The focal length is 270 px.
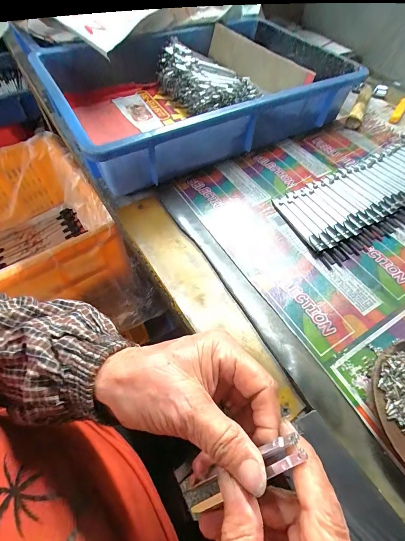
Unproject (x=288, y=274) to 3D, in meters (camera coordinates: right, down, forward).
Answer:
(0.093, 0.004, 0.288)

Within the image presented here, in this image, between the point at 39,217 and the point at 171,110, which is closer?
the point at 171,110

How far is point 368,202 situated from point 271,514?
341mm

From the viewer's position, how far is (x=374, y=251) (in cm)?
30.8

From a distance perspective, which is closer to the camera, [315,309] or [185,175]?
[315,309]

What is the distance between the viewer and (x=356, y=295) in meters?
0.278

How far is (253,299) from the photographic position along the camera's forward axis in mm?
267

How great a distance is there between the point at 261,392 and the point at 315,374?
0.095 meters

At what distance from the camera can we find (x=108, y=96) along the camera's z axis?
1.488 ft

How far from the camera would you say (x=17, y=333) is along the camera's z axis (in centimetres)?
19.7

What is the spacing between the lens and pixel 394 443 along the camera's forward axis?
196mm

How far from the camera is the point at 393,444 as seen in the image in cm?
19.6

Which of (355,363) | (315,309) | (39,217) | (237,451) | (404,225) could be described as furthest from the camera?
(39,217)

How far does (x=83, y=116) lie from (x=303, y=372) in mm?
519

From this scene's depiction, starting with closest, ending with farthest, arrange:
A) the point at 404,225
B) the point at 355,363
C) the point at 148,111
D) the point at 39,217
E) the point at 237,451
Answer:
the point at 237,451 < the point at 355,363 < the point at 404,225 < the point at 148,111 < the point at 39,217

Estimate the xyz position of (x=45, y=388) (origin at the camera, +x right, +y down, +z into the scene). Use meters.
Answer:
(-0.101, 0.076, 0.172)

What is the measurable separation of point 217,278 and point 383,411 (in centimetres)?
17.8

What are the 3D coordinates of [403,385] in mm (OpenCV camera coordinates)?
(161, 92, 215)

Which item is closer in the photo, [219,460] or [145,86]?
[219,460]

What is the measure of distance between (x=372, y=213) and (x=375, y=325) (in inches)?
5.85

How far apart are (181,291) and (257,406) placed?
139mm

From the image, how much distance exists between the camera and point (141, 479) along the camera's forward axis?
27.5cm

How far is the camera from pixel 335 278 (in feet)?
0.943
